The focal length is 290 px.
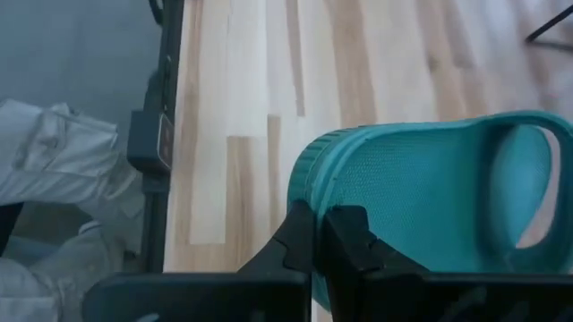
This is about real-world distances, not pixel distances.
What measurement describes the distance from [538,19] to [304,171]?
0.58m

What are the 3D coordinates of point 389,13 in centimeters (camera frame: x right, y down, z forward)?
(14.4, -21.3, 41.1)

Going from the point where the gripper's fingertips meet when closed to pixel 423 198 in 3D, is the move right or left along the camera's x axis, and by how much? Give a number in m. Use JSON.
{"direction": "right", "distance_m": 0.061}

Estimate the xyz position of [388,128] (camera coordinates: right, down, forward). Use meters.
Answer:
(0.046, -0.016, 0.135)

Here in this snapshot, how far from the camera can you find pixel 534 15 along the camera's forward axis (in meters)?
0.47

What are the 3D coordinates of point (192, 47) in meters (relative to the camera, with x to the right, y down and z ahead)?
(-0.112, -0.135, 0.337)

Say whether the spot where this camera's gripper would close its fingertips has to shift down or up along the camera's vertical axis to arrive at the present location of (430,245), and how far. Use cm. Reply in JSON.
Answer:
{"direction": "down", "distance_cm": 2.6}

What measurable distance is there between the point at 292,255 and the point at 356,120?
303mm

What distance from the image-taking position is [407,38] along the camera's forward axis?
0.40 m

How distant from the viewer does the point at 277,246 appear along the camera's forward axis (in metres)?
0.07

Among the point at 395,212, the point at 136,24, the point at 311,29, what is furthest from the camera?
the point at 311,29

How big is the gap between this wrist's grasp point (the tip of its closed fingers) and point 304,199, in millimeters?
8

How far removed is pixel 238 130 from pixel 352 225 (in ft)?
0.82

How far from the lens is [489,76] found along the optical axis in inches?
16.16

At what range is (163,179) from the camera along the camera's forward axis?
0.28 meters

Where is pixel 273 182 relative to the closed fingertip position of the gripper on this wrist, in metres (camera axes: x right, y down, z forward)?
(-0.026, 0.001, 0.197)

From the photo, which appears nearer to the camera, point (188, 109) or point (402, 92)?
point (188, 109)

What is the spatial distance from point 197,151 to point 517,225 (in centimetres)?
27.0

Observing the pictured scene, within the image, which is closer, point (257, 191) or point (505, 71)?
point (257, 191)

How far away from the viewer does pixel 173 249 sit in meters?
0.27

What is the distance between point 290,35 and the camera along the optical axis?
36.8 cm

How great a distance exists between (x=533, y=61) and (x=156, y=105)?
535mm

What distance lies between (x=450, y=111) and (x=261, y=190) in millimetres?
271

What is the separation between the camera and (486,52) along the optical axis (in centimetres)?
42.4

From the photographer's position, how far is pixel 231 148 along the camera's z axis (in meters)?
0.31

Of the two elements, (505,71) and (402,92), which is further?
(505,71)

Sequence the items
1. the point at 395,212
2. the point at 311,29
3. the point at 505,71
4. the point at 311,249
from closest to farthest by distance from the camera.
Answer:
the point at 311,249
the point at 395,212
the point at 311,29
the point at 505,71
